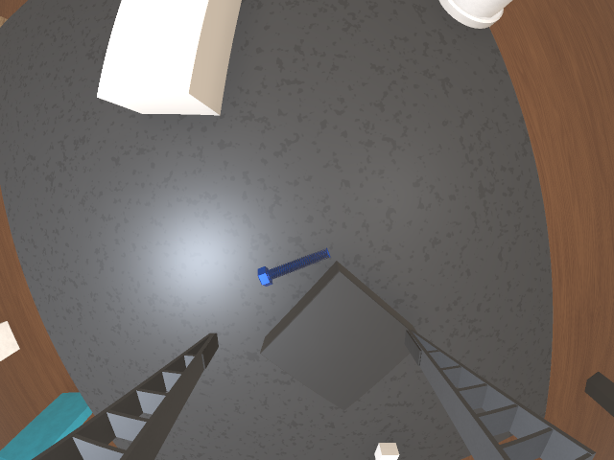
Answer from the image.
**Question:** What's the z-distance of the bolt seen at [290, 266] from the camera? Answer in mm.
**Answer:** 324

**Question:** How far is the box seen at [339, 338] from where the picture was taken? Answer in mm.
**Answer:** 306

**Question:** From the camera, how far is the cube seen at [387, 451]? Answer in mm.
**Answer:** 355

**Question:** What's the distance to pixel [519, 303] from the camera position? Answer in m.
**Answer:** 0.339

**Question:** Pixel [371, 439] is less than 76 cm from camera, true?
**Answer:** yes

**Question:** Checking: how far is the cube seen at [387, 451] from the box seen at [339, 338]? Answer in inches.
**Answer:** 8.9

